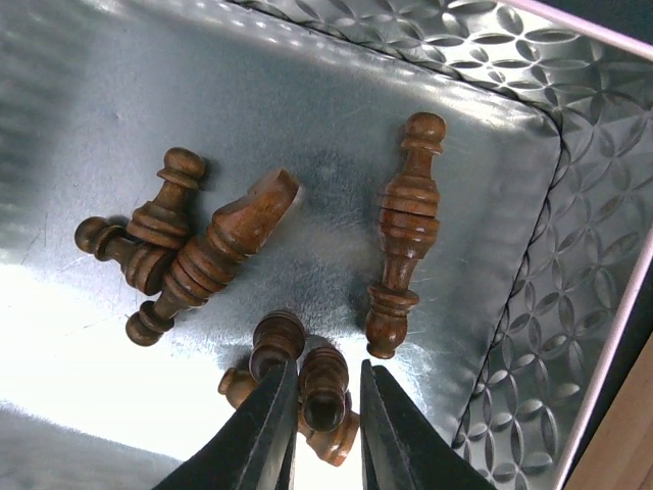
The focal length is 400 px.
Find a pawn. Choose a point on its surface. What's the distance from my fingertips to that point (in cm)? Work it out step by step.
Where the fingertips would meet: at (330, 385), depth ≈ 9.6 cm
Pawn: at (159, 222), depth ≈ 10.8 cm
Forward = object depth − fingertip depth = 10.8 − 9.6 = 1.2 cm
Right of the fingertips ≈ -4.6 cm
Down from the fingertips ≈ -4.0 cm
Total distance = √(forward² + right² + down²) = √(1.2² + (-4.6)² + (-4.0)²) = 6.2 cm
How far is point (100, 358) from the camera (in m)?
0.126
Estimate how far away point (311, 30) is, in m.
0.114
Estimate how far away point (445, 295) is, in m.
0.125
